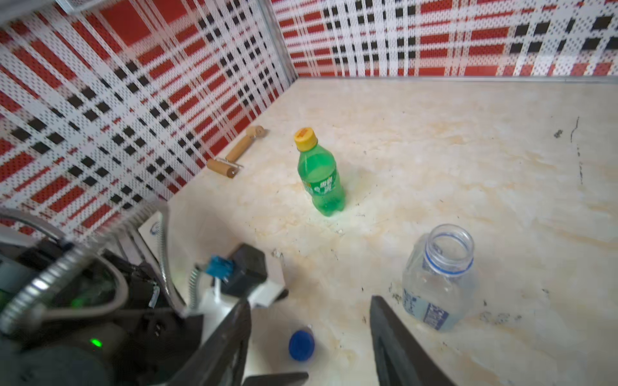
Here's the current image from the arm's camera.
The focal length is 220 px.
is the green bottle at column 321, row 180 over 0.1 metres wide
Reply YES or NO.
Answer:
NO
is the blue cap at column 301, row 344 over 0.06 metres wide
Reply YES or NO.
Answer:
NO
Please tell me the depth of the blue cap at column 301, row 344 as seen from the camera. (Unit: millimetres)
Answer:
285 millimetres
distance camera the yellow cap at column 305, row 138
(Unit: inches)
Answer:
11.8 inches
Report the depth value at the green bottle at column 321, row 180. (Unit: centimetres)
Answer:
32.9 centimetres
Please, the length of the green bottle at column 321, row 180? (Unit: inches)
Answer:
6.0 inches
